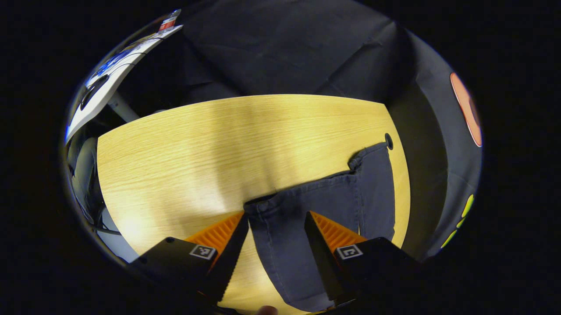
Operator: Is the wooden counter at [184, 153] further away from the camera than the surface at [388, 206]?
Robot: No.
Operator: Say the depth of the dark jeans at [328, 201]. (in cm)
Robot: 18.4 centimetres, roughly.
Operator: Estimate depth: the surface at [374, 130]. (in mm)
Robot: I'd say 290 millimetres.
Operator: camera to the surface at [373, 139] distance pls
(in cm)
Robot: Depth: 27.8 centimetres.
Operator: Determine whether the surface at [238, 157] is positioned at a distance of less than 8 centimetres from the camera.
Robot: No.
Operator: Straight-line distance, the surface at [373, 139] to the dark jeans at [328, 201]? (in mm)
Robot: I'd say 219 millimetres.
